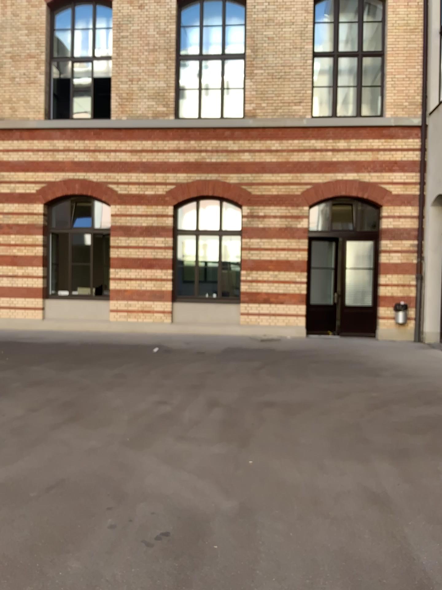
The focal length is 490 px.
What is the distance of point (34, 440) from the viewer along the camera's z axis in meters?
4.34

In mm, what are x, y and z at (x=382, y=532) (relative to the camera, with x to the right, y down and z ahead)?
(891, 1329, 2750)

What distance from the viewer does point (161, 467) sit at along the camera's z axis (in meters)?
3.68

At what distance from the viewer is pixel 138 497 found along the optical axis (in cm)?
316

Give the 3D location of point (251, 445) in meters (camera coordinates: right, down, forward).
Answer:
(0.25, 1.29, 4.20)

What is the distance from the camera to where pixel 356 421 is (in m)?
4.81

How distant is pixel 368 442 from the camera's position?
4.25m

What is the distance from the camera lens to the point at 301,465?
373 cm

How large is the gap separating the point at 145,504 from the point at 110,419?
194 centimetres

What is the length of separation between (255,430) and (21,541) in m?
2.40

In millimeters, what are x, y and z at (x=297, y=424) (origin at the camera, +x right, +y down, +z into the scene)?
(723, 1259, 4762)

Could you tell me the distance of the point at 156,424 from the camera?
4.77 m

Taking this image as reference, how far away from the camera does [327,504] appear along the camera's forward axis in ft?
10.1

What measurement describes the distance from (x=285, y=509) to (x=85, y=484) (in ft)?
4.51

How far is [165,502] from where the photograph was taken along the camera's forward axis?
122 inches
